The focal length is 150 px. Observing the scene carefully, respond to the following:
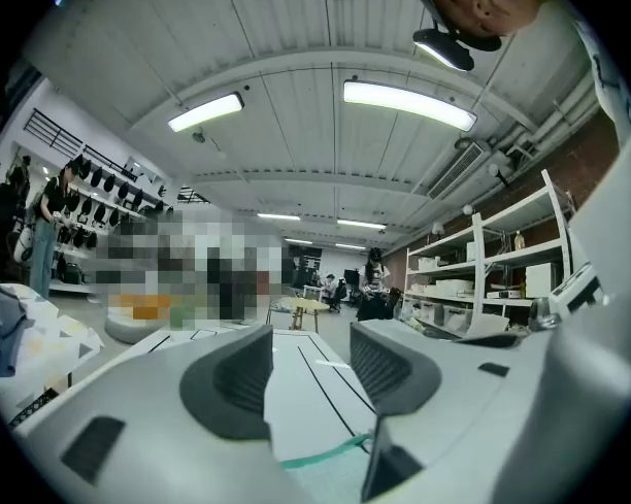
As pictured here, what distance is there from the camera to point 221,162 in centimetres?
253.5

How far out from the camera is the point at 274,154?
7.517ft

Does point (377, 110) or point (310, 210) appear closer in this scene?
point (377, 110)

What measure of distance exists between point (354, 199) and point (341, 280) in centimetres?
239.2

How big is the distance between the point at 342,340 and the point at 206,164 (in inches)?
173.82

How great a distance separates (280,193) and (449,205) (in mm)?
3783

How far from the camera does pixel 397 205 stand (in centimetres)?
320.9

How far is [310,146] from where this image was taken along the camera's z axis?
2064mm

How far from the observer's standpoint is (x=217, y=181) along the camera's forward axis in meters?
2.908

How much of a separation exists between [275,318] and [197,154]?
143.94 inches

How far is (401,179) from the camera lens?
7.774ft

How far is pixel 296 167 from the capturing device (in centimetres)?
258.1

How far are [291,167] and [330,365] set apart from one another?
2.926m

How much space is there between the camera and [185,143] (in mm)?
1952

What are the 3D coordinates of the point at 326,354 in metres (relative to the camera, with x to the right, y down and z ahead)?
(0.039, 0.358, 0.489)

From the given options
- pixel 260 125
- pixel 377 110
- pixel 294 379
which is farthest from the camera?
pixel 260 125

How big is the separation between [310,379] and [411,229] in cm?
486.0

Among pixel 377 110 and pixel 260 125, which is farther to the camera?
pixel 260 125

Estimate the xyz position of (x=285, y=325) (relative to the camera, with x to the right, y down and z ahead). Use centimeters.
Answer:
(-57.7, 140.0, 278.5)

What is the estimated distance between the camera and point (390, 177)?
2401 mm

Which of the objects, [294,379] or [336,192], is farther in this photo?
[336,192]

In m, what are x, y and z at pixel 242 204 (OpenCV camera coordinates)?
(-2.249, -1.472, 4.451)

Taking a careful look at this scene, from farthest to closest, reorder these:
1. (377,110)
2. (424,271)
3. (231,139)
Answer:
(424,271) > (231,139) > (377,110)
